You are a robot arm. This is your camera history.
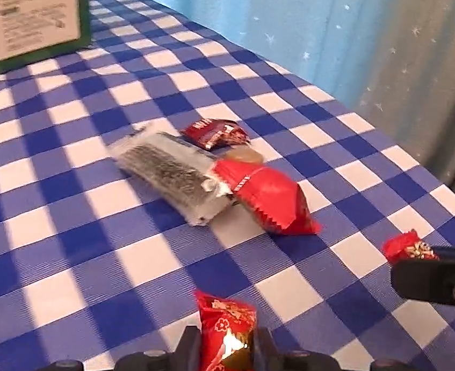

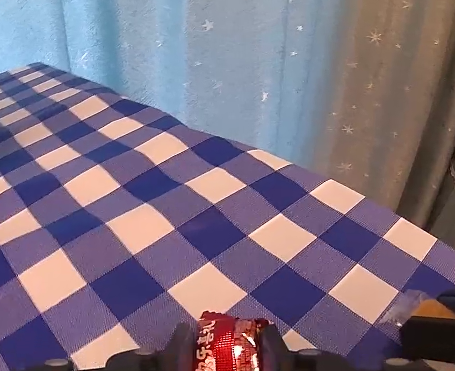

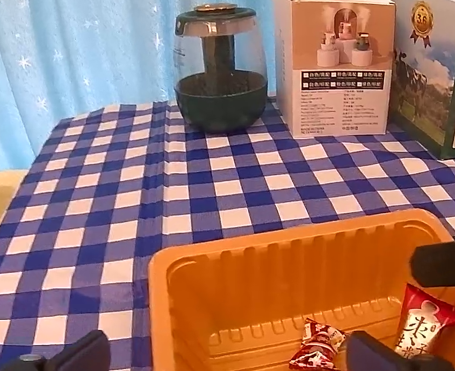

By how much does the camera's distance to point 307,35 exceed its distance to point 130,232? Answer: Point 307,35 sits 0.074 metres further back.
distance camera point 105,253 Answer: Approximately 0.353 metres.
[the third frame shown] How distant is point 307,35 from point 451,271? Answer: approx 0.379 metres
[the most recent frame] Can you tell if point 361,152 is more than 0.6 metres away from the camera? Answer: nope
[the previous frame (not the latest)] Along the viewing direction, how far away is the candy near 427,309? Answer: Approximately 0.154 metres.
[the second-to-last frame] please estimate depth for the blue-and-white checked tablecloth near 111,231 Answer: About 0.213 metres.
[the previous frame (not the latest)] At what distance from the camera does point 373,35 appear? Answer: That's 0.862 metres.
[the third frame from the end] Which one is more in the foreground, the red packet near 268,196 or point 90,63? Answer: Closer: the red packet near 268,196
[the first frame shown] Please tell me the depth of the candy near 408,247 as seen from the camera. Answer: I'd say 0.172 metres.
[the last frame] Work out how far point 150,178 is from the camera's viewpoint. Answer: 0.456 metres, roughly.
